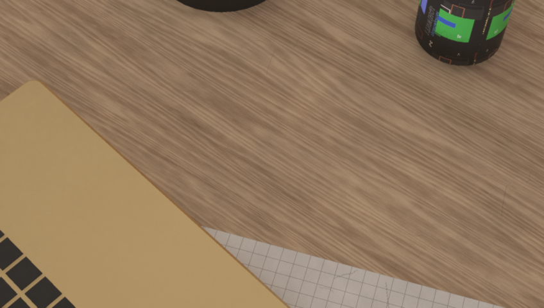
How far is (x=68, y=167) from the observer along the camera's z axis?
612mm

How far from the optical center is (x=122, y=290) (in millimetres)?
566

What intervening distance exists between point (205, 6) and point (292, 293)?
235 millimetres

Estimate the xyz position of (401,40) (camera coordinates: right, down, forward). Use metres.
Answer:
(0.094, -0.083, 0.682)

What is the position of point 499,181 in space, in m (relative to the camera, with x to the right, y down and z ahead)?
(0.151, 0.018, 0.620)

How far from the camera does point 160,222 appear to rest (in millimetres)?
590

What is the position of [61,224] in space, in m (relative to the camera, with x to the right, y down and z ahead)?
(-0.133, 0.044, 0.590)

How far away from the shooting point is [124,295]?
56.4cm

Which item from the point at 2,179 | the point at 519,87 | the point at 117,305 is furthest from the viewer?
the point at 519,87

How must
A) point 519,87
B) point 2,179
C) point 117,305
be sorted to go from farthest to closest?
1. point 519,87
2. point 2,179
3. point 117,305

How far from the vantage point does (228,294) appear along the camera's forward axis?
0.565m

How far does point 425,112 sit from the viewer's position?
25.54 inches

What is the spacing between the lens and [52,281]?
56.9 cm

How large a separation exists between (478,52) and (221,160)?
194 mm

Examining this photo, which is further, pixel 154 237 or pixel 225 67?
pixel 225 67

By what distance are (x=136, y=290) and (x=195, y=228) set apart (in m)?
0.054

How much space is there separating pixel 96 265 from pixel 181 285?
0.178 ft

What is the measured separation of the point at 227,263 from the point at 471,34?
0.746ft

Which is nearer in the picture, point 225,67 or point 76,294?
point 76,294

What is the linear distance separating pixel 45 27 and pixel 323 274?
28.0cm

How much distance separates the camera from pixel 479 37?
636mm

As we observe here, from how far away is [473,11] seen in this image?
0.612 m

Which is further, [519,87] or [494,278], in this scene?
[519,87]
